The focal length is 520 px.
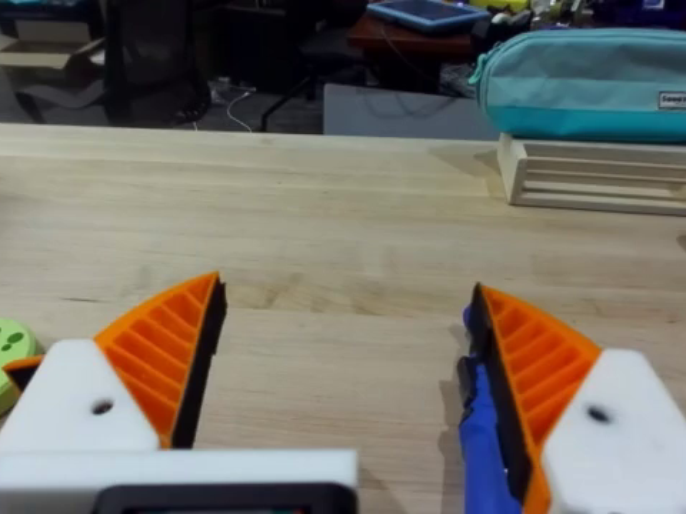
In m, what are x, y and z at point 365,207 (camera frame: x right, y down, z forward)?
(0.022, -0.050, 0.526)

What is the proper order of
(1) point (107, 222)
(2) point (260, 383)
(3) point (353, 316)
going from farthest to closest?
1. (1) point (107, 222)
2. (3) point (353, 316)
3. (2) point (260, 383)

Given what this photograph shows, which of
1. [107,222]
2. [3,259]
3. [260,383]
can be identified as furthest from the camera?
[107,222]

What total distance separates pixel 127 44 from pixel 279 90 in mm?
1457

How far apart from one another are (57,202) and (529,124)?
483 mm

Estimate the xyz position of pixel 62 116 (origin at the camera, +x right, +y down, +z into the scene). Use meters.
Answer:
(-0.806, -0.405, 1.507)

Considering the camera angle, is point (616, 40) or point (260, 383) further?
point (616, 40)

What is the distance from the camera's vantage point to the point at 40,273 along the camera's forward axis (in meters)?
0.445

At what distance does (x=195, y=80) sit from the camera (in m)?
1.773

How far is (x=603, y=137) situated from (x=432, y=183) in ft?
0.577

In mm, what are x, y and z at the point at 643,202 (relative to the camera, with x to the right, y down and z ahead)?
(297, -55, 512)

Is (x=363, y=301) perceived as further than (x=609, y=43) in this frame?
No

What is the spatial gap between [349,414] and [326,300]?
0.108 m

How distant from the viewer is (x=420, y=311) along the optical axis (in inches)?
16.10

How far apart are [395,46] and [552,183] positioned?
983mm

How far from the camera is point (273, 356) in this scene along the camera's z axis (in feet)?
1.226

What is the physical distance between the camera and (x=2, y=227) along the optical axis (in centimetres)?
49.8

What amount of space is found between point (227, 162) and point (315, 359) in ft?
1.025

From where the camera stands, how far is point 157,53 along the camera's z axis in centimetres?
153.7

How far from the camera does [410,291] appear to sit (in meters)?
0.427

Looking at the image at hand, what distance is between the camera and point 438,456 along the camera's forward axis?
0.312m

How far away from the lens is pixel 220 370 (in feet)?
1.192
